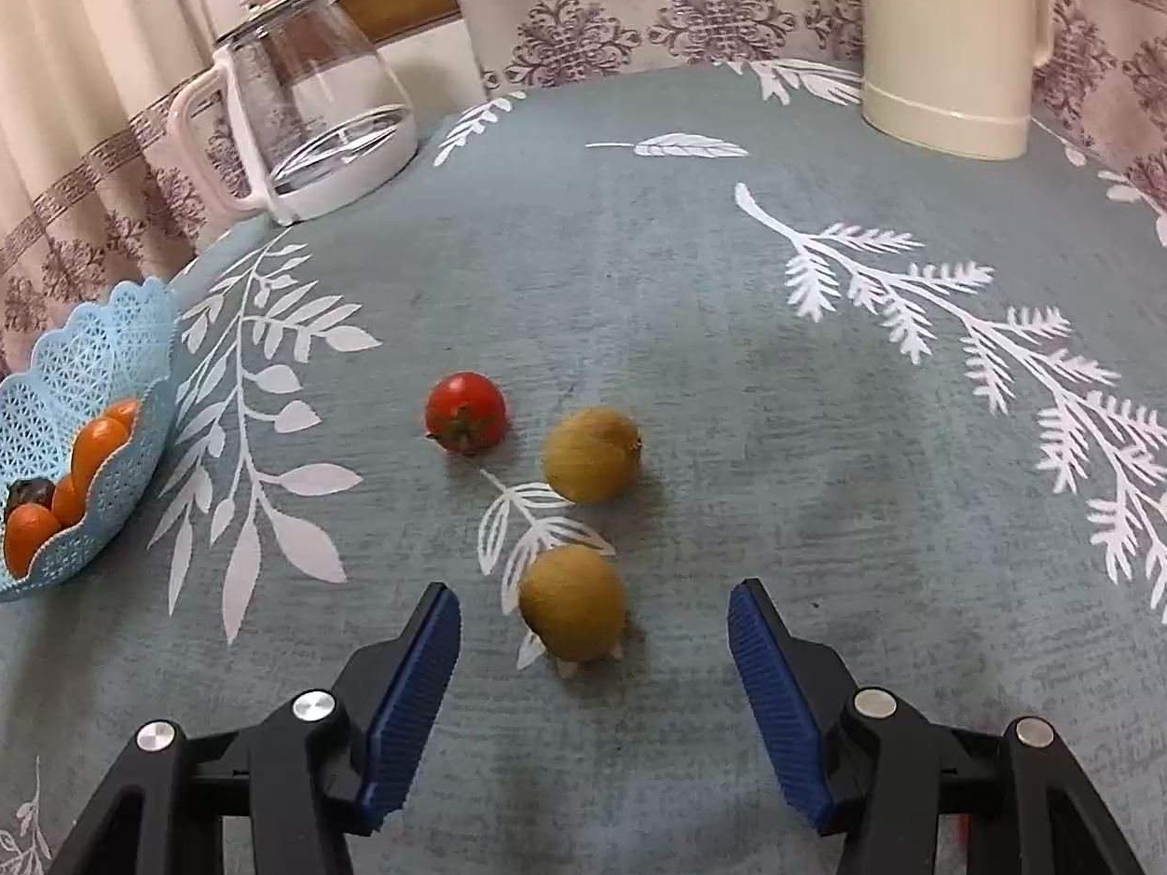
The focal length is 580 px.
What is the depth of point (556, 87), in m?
0.46
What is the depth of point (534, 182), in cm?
32.1
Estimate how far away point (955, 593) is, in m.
0.12
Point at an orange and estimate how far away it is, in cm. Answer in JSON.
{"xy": [104, 433], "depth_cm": 18.6}
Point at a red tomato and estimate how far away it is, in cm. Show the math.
Location: (461, 413)
Endpoints: (425, 413), (507, 413)
Apparent size = 507 - 425 = 82 px
Physical size: about 2.7 cm
Depth = focal length * physical size / apparent size = 580 * 2.7 / 82 = 19.1 cm
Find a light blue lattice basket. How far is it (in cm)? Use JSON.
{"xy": [110, 353], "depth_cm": 27.0}
